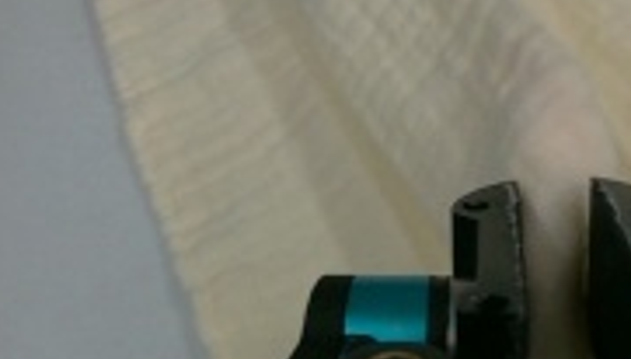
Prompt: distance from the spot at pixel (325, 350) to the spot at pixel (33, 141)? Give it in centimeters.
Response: roughly 16.6cm

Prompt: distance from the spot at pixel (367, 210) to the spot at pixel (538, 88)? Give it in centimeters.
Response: roughly 5.3cm

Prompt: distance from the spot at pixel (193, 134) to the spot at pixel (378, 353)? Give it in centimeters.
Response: roughly 14.0cm

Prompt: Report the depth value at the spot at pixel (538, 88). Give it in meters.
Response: Somewhere near 0.128m.

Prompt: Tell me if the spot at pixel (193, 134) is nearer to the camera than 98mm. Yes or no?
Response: no

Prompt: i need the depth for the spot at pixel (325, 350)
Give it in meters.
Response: I'd say 0.079m.

